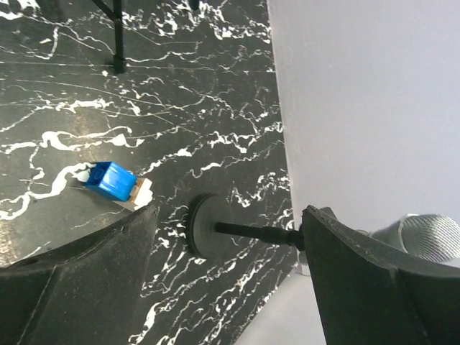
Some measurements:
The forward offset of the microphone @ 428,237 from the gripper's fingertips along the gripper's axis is 3 cm.
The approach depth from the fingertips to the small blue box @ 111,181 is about 11 cm.
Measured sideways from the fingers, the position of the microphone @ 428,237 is 17 cm right.
